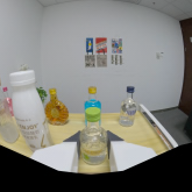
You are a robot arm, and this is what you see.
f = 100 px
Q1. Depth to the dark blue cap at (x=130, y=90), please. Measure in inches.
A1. 8.7 inches.

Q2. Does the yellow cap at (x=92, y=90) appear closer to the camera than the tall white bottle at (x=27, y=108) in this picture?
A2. No.

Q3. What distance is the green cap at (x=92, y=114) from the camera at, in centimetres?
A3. 12.0 centimetres.

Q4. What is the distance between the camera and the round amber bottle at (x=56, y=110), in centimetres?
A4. 23.4 centimetres.

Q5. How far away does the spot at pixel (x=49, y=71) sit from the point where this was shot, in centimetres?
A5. 184.4 centimetres.

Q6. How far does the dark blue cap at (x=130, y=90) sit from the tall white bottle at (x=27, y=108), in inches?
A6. 8.0 inches.

